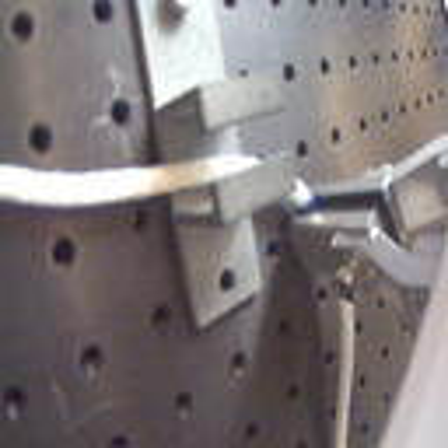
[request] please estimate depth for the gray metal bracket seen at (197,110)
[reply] 89 mm
